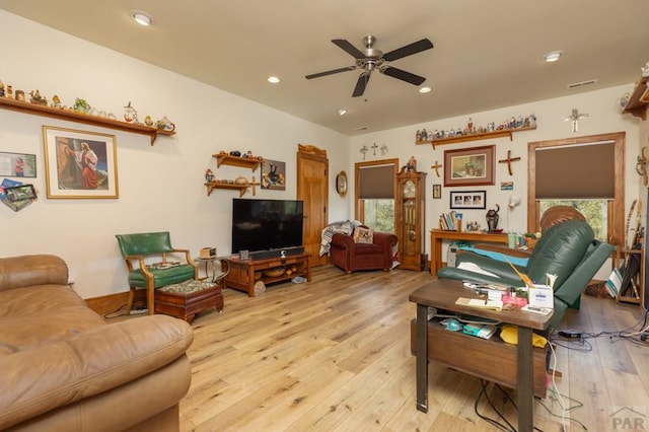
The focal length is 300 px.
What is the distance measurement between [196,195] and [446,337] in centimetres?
338

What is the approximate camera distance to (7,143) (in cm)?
259

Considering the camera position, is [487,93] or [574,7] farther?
[487,93]

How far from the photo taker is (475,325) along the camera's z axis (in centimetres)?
160

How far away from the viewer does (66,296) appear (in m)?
1.93

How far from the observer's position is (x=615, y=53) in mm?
3039

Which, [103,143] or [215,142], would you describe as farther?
[215,142]

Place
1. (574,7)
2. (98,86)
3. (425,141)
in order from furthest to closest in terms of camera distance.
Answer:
(425,141) → (98,86) → (574,7)

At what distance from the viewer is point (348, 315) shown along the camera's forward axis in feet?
10.3

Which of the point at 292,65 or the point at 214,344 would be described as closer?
the point at 214,344

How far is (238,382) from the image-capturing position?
6.35ft

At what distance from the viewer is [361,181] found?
6371mm

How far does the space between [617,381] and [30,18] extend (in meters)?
5.34

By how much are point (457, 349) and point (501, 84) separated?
3.63 m

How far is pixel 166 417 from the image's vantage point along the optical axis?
100cm

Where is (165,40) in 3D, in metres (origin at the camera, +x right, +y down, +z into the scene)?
(-1.54, -1.71, 2.90)

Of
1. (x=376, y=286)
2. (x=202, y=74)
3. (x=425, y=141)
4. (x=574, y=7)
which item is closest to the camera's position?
(x=574, y=7)

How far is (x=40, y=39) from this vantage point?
2711mm

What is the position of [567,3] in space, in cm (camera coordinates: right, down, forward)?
(189, -165, 232)

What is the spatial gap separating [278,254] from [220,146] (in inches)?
66.6

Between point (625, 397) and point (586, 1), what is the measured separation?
278 cm

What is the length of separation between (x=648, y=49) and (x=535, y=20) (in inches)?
57.7

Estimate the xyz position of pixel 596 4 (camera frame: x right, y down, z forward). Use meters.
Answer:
(2.12, -1.65, 2.33)
